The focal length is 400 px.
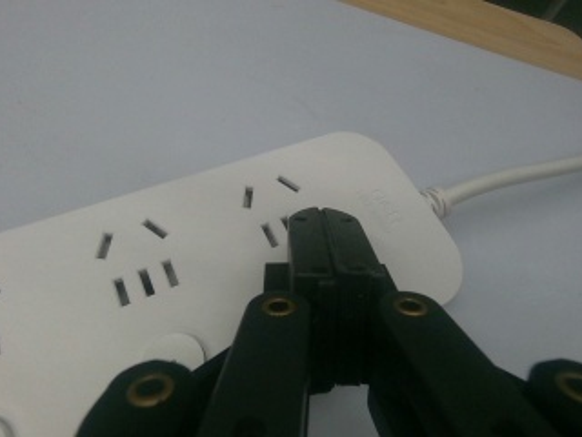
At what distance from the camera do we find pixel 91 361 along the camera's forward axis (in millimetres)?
93

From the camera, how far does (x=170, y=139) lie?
16.9cm

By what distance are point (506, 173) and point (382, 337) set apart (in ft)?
0.42

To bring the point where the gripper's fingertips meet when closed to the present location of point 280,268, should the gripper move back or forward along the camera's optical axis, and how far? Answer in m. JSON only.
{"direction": "back", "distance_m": 0.022}

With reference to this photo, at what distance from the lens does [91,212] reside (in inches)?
4.48

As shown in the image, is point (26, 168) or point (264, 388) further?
point (26, 168)

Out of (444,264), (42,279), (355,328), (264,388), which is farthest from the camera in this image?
(444,264)

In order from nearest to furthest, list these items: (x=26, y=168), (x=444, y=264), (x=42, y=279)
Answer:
1. (x=42, y=279)
2. (x=444, y=264)
3. (x=26, y=168)

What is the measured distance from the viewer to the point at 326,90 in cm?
20.3

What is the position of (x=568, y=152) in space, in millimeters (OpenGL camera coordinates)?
(144, 35, -210)

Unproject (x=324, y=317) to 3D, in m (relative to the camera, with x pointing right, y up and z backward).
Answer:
(0.006, -0.019, -0.077)

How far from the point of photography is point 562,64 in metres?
0.28

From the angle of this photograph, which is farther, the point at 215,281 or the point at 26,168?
the point at 26,168

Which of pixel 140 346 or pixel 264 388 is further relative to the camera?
pixel 140 346

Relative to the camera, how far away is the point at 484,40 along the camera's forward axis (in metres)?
0.28

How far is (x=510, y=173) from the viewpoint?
16.8cm

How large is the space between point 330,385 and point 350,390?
1.65 inches

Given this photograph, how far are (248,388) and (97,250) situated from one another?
7.4 cm

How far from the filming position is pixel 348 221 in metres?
0.10

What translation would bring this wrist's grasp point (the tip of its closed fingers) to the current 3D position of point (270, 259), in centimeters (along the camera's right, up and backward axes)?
(-1.0, -0.5, 0.0)

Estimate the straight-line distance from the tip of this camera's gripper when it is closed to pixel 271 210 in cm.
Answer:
1.8

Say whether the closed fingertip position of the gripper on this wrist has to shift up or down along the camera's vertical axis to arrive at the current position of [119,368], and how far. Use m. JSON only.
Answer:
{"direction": "down", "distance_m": 0.030}

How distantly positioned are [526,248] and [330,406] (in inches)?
4.37

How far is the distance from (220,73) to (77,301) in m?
0.14

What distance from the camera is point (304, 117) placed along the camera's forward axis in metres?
0.19

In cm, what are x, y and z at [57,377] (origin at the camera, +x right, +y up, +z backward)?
(-5.4, -3.7, -9.0)

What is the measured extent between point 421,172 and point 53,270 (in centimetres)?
15.2
